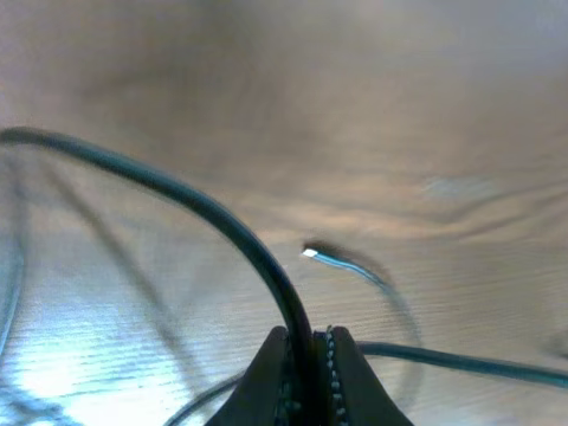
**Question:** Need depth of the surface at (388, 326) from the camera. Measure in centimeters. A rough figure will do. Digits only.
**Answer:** 28

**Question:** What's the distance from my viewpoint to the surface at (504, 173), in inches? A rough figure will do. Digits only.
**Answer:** 13

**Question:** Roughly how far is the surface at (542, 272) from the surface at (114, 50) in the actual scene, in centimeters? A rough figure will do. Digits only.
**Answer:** 40

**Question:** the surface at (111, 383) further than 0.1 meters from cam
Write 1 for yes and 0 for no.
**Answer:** 1

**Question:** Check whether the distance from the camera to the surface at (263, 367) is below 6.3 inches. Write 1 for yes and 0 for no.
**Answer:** 1

